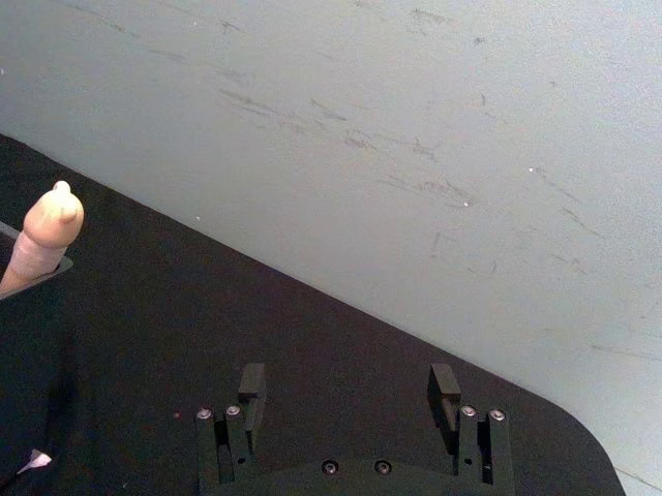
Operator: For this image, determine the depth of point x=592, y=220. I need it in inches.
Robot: About 14.0 inches.
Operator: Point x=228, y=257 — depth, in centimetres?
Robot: About 43.8 centimetres.
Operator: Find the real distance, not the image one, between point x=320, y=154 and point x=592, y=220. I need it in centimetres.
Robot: About 25.6 centimetres.
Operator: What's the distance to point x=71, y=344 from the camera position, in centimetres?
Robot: About 28.6 centimetres.
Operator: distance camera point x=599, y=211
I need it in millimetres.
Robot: About 353 millimetres.
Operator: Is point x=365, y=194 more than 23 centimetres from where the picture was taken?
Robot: Yes.
